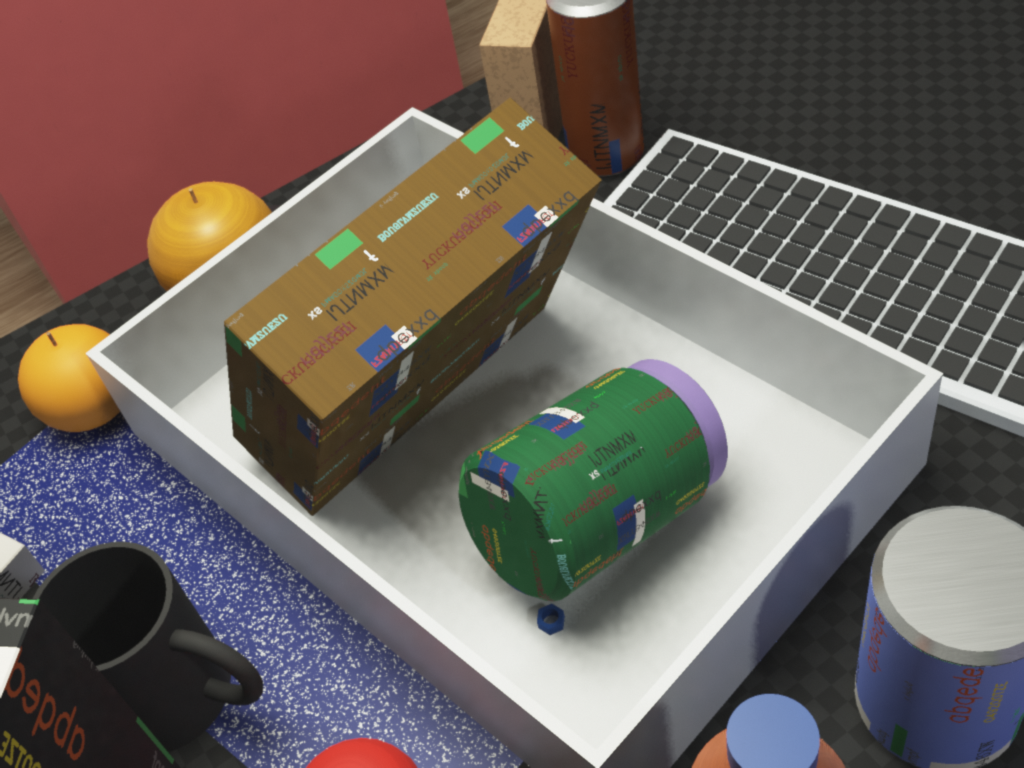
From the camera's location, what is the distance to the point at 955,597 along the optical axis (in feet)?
1.630

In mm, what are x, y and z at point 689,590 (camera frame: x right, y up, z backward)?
(90, -105, -636)

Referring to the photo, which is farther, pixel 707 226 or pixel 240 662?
pixel 707 226

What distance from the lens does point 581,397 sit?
0.618 m

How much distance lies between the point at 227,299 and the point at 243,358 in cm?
17.9

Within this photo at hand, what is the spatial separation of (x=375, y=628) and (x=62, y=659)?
21.1 centimetres

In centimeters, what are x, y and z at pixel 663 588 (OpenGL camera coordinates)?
(7.7, -10.4, -63.9)

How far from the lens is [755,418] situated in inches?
27.56

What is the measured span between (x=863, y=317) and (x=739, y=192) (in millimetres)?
129

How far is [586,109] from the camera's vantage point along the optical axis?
31.74 inches

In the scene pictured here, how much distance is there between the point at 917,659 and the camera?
0.496 m

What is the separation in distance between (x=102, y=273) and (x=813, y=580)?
143.3cm

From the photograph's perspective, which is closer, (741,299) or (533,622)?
(533,622)

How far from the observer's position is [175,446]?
0.696 m

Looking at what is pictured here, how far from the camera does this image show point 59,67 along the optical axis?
1592mm

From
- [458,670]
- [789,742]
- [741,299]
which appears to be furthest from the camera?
[741,299]

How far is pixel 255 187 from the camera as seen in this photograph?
6.165 ft
